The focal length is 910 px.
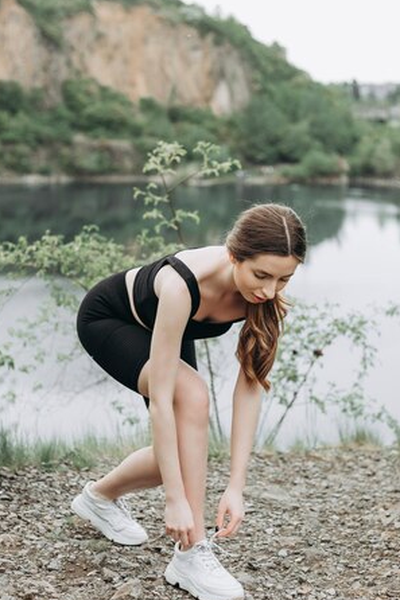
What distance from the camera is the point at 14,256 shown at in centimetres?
678

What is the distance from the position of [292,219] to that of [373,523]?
2069mm

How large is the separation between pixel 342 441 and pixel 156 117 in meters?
65.7

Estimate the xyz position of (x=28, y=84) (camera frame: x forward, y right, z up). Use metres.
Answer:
(64.48, -11.98, 15.15)

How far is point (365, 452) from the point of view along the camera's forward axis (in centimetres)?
671

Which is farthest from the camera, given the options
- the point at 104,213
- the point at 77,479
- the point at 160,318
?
the point at 104,213

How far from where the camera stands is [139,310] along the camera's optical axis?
3.25 metres

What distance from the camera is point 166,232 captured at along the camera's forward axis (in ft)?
90.4

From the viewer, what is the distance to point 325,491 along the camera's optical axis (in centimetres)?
517

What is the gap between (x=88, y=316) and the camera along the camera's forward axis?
3.40 m

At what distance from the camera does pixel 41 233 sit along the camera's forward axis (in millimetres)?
26686

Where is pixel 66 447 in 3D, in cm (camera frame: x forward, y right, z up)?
(590, -87, -96)

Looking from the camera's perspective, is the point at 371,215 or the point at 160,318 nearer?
the point at 160,318

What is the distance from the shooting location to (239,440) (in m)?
3.24

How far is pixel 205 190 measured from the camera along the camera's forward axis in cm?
4772

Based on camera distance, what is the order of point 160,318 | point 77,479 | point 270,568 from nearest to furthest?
point 160,318, point 270,568, point 77,479

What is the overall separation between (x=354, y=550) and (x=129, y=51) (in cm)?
7483

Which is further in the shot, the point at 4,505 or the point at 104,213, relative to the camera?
the point at 104,213

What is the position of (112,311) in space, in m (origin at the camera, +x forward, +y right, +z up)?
(3.38, -0.33, -0.04)

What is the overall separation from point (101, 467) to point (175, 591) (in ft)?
6.71

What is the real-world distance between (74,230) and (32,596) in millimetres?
24845

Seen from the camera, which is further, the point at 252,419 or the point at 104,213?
the point at 104,213

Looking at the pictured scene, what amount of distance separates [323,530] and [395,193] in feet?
173
